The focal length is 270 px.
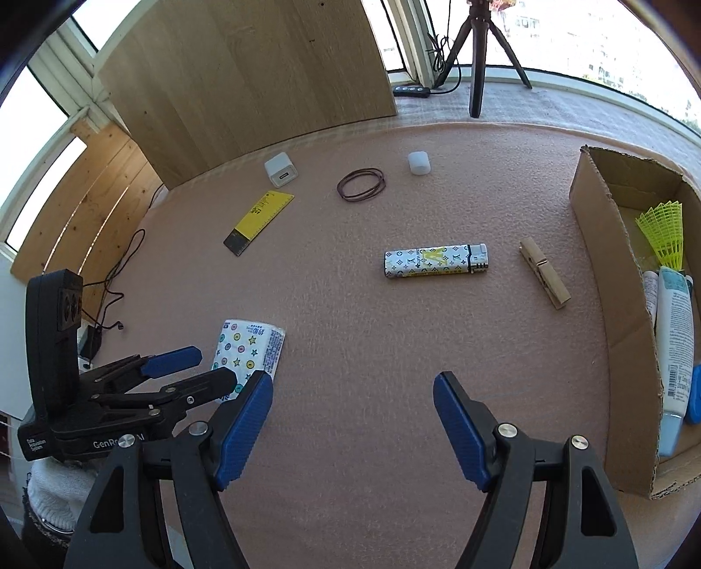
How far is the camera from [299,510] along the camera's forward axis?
157 millimetres

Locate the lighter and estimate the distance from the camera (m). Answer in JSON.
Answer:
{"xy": [436, 261], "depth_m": 0.196}

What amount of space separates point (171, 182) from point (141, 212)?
124 millimetres

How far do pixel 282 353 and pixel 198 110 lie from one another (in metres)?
0.47

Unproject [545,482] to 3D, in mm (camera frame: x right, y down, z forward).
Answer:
(127, 118, 114)

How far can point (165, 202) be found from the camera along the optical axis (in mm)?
486

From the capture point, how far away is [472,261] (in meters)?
0.19

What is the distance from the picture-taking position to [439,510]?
0.13 meters

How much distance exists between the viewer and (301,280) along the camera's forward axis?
0.24 m

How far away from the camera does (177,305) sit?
0.30m

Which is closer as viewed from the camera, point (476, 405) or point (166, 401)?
point (476, 405)

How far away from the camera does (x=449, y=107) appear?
0.989 ft

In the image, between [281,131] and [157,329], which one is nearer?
[157,329]

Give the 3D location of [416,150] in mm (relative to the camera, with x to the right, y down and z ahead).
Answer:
(75, -177, 271)

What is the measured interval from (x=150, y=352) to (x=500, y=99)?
2.076 feet

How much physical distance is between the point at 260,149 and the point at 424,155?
315 mm

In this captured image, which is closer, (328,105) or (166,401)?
(166,401)

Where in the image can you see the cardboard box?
(614, 280)

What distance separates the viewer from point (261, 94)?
316 millimetres
